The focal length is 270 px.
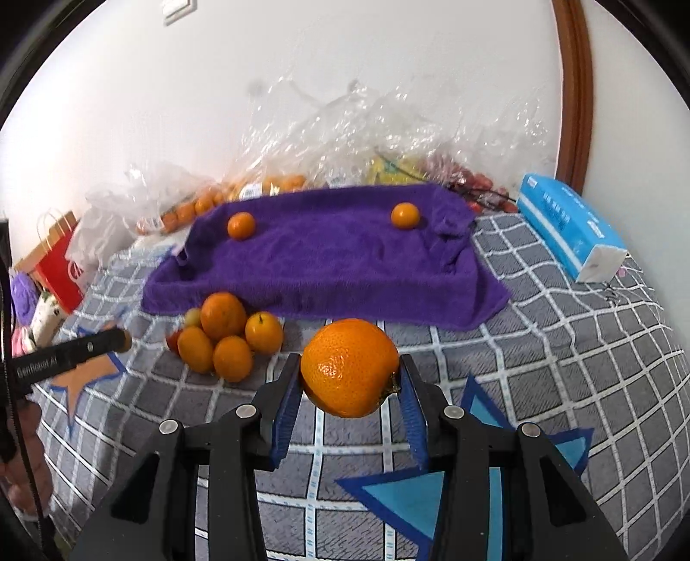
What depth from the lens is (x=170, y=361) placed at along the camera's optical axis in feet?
0.66

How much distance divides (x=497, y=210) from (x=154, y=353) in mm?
452

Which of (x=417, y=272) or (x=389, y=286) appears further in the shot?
(x=417, y=272)

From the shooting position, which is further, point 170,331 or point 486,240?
point 486,240

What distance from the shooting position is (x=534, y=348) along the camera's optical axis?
0.16m

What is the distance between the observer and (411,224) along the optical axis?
0.30m

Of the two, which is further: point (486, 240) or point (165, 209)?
point (165, 209)

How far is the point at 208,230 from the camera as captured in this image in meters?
0.33

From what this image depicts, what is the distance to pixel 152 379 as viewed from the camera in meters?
0.18

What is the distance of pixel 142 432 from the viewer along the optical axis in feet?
0.46

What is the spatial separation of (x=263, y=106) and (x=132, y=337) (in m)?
0.39

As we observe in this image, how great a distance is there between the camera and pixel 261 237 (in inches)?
13.29

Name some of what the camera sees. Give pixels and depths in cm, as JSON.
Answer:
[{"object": "blue tissue pack", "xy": [569, 224], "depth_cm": 20.9}, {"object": "towel", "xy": [328, 254], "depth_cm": 28.9}]

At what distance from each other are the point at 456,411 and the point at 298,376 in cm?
6.1

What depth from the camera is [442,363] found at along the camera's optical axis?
17.3 centimetres

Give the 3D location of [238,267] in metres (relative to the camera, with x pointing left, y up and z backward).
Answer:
(0.130, 0.031, -0.290)

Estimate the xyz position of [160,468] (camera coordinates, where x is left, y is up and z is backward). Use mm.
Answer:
(48, -44, -44)

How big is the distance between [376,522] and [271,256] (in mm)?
278
